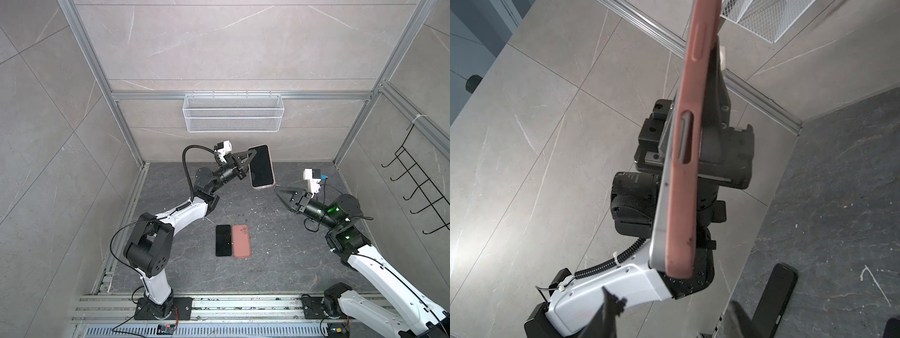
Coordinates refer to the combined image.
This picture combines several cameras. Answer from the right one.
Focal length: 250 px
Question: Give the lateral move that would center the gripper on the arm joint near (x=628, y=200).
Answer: left by 0.043 meters

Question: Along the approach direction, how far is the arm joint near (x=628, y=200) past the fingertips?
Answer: 0.165 meters

